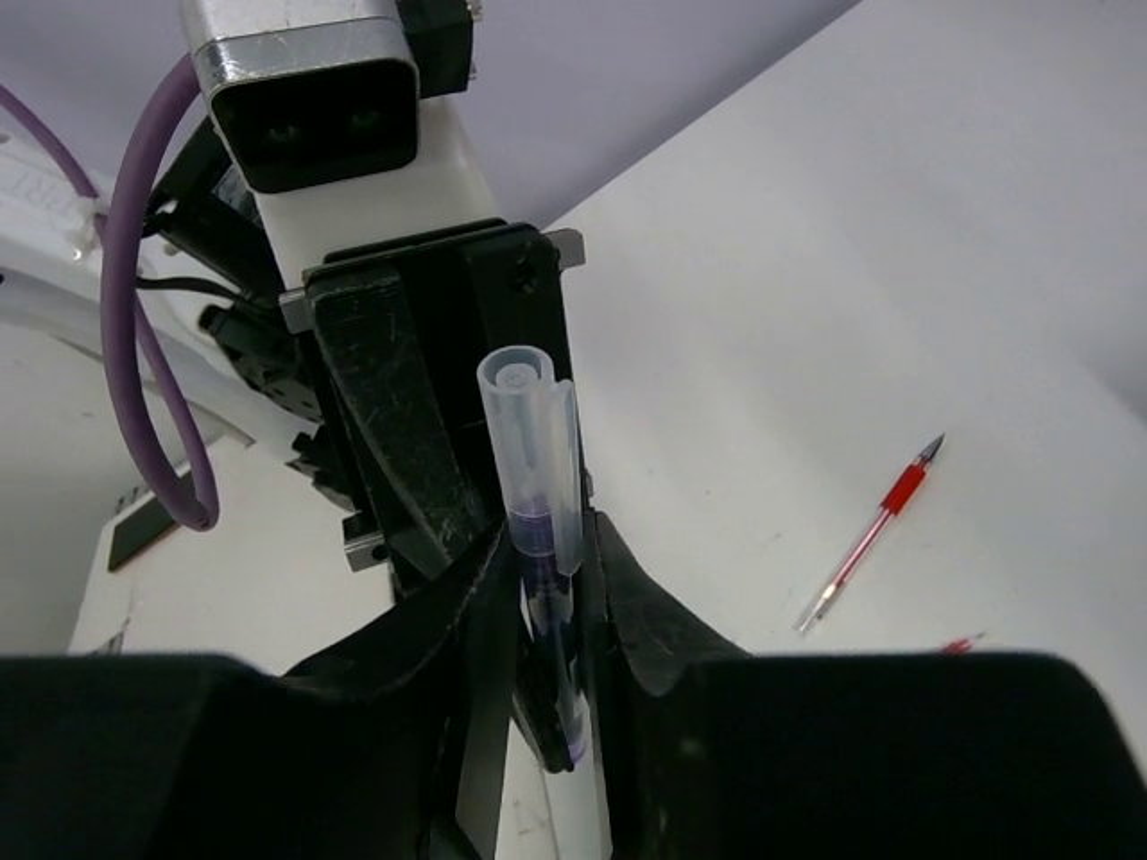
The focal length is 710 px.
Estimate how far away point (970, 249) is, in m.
0.444
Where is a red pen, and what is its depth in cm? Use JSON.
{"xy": [914, 475], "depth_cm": 38.8}
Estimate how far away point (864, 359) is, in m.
0.446
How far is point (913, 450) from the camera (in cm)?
40.0
